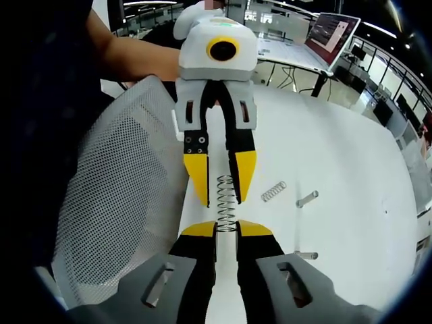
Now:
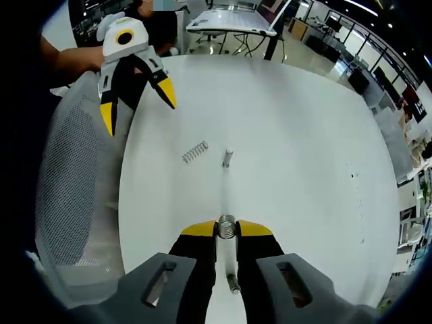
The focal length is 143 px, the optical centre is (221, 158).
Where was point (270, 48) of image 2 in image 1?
[318, 85]
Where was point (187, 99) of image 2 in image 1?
[257, 133]
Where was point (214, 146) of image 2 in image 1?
[290, 186]
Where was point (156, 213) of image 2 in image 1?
[230, 253]
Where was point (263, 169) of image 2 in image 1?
[327, 209]
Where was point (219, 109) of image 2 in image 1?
[289, 148]
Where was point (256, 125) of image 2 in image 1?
[320, 167]
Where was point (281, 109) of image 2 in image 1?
[337, 151]
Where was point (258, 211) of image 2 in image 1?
[322, 248]
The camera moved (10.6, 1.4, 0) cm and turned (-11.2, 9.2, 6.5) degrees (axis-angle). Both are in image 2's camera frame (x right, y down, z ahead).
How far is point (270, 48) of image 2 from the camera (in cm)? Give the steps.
In image 1: (318, 85)
Lens distortion: too large to triangulate
Depth by eye ≈ 47.4 cm
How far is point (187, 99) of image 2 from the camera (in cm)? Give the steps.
In image 1: (257, 133)
Lens distortion: too large to triangulate
Depth by eye ≈ 31.8 cm
